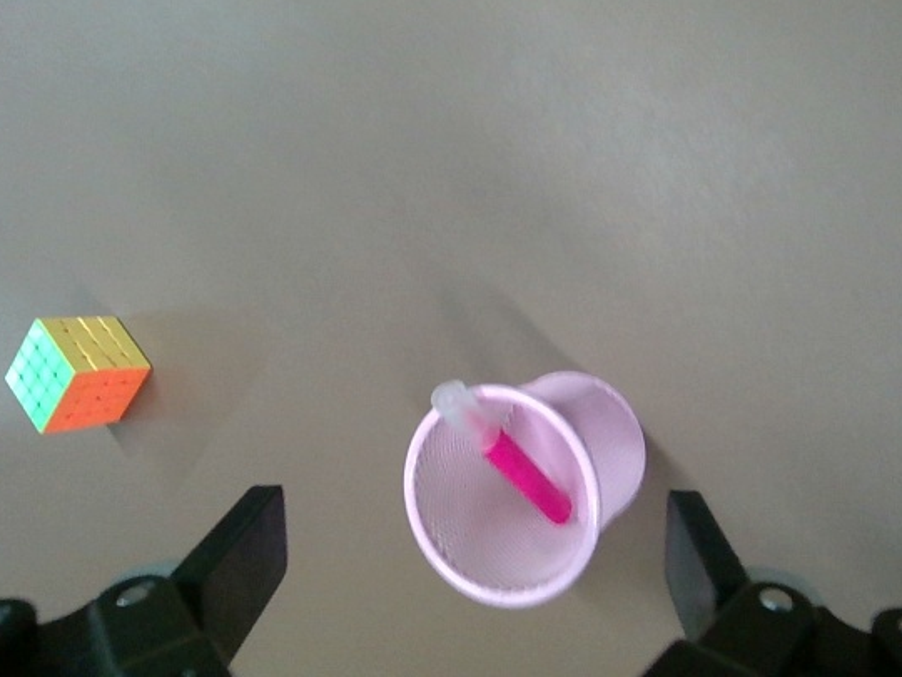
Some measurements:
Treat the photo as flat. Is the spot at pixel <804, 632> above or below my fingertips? Below
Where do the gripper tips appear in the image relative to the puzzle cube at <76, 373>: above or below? Below
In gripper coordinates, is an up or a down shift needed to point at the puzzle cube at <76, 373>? Down
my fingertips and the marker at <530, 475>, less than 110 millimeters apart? No
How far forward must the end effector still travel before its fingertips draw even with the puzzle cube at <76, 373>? About 0.277 meters
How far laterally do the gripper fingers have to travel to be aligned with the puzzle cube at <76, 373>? Left by 0.294 meters
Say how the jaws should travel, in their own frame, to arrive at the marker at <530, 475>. Right by 0.017 meters, down by 0.042 meters, forward by 0.140 meters
